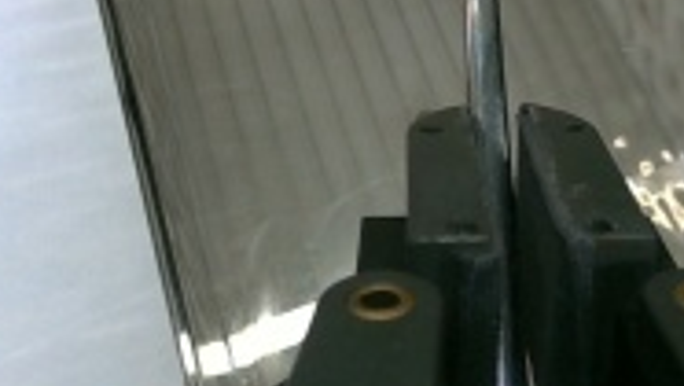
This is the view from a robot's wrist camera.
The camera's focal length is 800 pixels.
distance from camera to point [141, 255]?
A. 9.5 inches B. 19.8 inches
A
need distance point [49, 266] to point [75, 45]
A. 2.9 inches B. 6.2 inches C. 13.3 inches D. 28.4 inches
A
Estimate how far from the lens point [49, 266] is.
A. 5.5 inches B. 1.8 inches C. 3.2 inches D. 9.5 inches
D
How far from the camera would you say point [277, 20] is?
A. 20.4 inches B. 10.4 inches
B
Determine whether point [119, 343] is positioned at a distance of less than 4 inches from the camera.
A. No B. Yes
A
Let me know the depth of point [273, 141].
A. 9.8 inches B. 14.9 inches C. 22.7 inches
A
